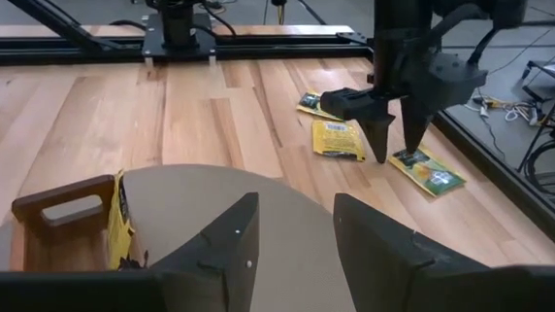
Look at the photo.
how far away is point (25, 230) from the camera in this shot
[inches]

8.8 inches.

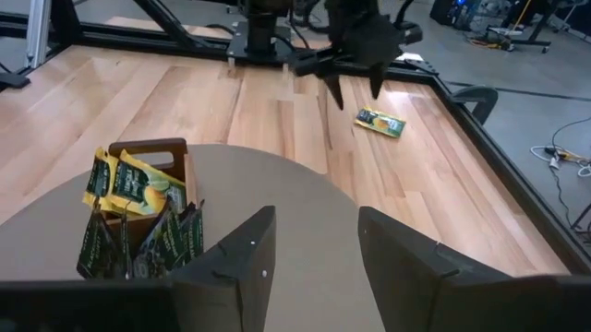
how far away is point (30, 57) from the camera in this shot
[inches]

19.3 inches.

